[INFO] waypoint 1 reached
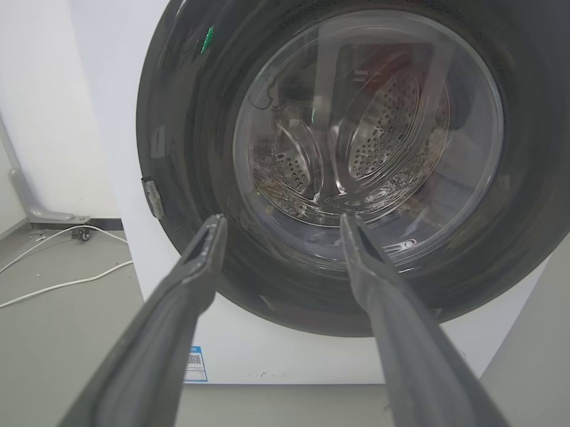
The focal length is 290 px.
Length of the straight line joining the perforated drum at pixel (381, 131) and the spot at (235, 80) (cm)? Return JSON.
{"estimate_cm": 19.1}
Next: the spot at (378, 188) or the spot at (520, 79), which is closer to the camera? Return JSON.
{"estimate": "spot at (520, 79)"}
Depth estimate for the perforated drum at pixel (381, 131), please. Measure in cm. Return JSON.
{"estimate_cm": 36.5}
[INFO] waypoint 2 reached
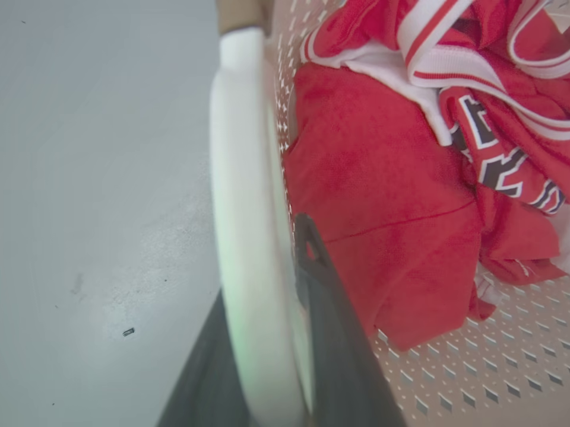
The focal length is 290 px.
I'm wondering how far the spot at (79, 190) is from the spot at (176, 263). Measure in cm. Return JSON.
{"estimate_cm": 9.5}
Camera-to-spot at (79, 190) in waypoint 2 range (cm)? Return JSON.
{"estimate_cm": 22.5}
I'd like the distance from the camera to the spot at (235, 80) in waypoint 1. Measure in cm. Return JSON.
{"estimate_cm": 28.9}
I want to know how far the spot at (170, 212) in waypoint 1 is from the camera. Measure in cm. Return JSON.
{"estimate_cm": 34.2}
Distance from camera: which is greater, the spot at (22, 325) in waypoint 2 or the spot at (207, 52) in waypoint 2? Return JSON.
{"estimate": "spot at (22, 325) in waypoint 2"}
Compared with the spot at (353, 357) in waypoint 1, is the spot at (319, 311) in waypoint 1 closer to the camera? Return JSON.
{"estimate": true}
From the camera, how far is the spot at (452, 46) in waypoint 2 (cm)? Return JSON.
{"estimate_cm": 14.4}
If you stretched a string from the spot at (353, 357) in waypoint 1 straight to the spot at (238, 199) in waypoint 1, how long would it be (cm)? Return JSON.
{"estimate_cm": 37.2}
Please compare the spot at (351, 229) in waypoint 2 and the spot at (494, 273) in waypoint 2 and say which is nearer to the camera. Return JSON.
{"estimate": "spot at (351, 229) in waypoint 2"}
